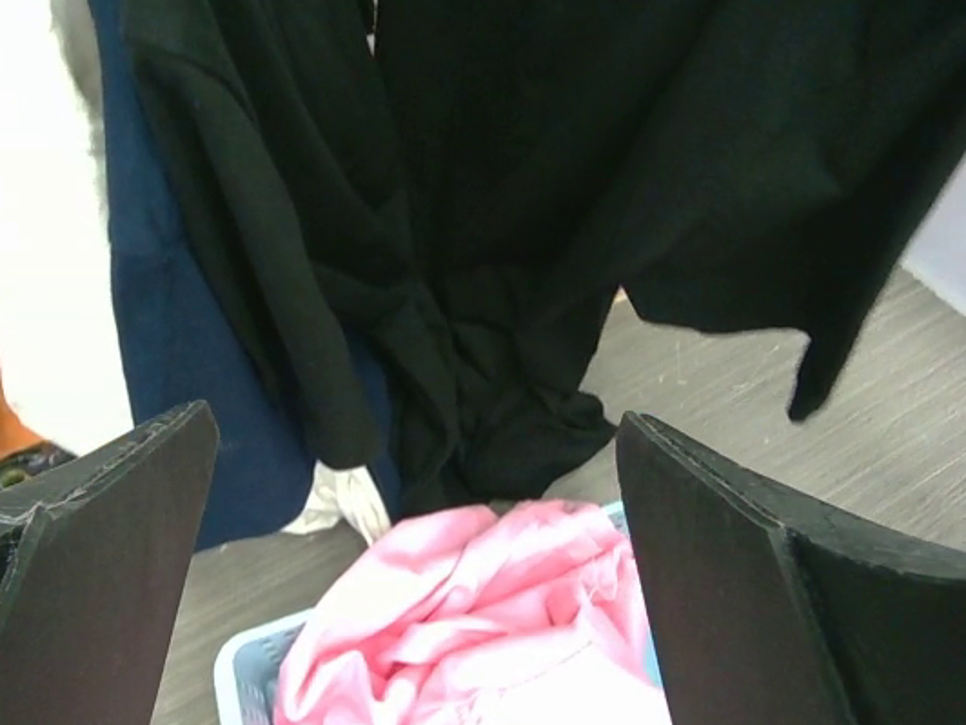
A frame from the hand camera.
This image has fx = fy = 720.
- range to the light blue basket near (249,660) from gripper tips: 13.1 inches
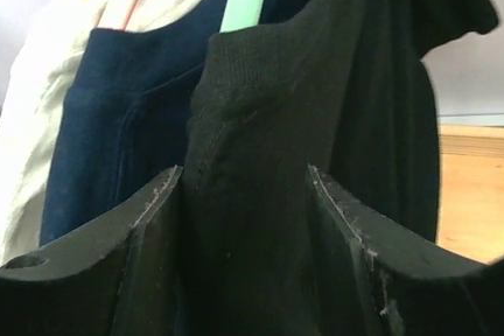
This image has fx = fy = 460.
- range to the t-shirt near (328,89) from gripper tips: 1.7 inches
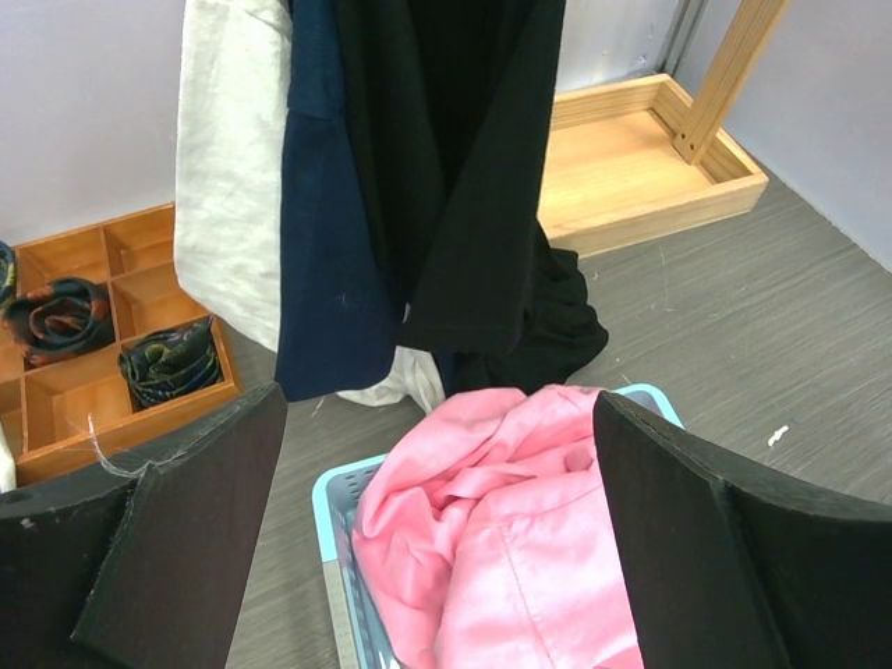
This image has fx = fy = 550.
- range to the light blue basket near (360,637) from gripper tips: 12.2 inches
